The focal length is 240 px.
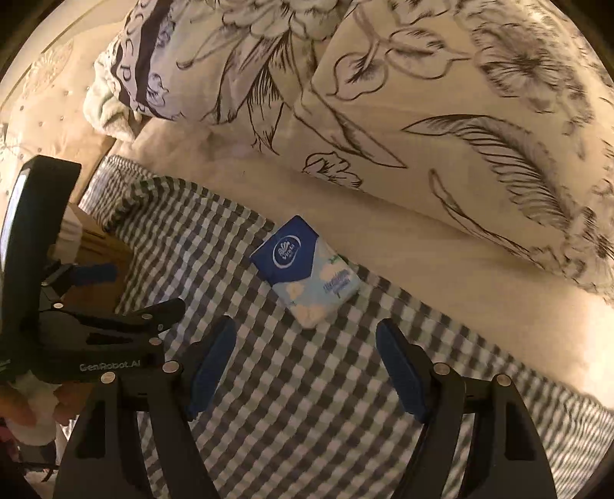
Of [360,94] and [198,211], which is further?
[198,211]

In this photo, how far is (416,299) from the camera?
0.162 m

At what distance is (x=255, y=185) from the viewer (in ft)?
0.782

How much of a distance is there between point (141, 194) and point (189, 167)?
7.8cm

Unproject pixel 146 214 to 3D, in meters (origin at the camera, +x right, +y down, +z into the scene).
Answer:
(-0.209, -0.054, 0.253)

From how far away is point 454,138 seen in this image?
0.097 metres

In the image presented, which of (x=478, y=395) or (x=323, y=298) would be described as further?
(x=323, y=298)

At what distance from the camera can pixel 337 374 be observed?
16.1cm

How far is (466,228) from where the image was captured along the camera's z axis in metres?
0.144

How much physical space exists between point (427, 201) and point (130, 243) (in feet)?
1.089

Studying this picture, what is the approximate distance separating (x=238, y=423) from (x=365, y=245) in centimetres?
19.5

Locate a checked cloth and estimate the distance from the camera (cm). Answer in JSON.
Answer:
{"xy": [307, 403], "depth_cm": 15.9}

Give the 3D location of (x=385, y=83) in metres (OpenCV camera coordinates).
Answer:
(0.043, -0.094, 0.097)

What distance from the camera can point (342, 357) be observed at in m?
0.164

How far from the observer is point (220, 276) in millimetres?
206

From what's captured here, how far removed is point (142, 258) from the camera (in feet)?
0.766

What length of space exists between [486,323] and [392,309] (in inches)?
3.14

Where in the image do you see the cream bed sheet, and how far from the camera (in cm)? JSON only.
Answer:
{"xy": [441, 261], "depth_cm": 16.5}

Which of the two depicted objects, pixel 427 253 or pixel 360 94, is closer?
pixel 360 94

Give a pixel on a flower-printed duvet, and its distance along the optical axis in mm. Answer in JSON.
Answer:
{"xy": [441, 96], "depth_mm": 86}
